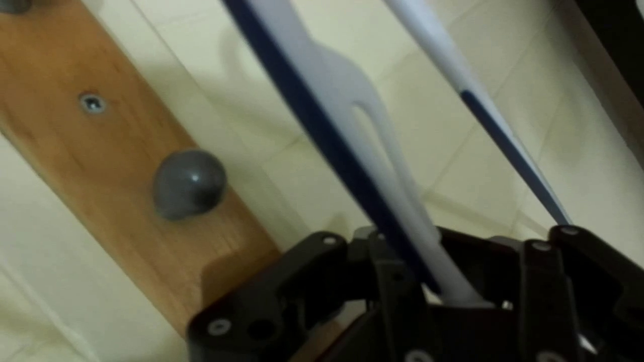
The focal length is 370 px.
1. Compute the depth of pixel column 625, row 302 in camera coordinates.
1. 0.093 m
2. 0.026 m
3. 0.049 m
1.
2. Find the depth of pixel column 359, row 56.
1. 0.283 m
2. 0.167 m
1.
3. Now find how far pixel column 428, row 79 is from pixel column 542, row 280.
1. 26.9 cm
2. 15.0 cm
1.
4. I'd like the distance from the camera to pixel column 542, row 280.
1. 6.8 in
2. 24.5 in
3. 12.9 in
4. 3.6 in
4.
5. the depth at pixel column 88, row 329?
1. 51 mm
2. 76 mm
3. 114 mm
3.
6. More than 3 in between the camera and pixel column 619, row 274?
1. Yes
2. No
1.
